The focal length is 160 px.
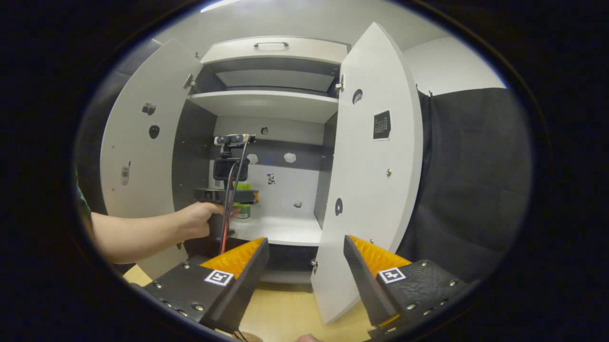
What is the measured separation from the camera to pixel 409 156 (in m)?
0.125

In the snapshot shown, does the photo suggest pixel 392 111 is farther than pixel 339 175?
No

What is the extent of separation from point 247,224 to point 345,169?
14.94 inches

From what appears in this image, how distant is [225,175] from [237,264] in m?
0.265

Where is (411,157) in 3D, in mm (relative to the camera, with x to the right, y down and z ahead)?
(104, -19, 122)

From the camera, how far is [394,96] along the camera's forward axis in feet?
0.461

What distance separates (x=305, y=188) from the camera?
643mm

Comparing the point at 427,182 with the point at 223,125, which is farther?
the point at 427,182

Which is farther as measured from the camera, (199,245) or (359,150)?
(199,245)

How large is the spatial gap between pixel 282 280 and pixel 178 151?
2.096 feet

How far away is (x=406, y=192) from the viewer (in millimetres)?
126

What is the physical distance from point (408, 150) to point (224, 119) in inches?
26.95

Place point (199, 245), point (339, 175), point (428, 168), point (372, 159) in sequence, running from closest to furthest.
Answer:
point (372, 159) < point (339, 175) < point (199, 245) < point (428, 168)

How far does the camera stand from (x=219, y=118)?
0.559 metres

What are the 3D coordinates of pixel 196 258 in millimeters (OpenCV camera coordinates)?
(-446, 390, 411)

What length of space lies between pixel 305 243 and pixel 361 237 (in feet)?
0.843

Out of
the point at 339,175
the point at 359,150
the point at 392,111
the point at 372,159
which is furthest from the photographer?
the point at 339,175

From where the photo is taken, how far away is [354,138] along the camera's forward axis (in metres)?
0.266

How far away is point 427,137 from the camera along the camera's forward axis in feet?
2.538

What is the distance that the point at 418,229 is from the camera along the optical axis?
0.808 meters

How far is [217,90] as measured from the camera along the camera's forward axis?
475mm

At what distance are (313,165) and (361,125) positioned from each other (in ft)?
1.341

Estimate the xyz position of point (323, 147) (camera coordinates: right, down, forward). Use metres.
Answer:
(0.074, -0.126, 0.607)
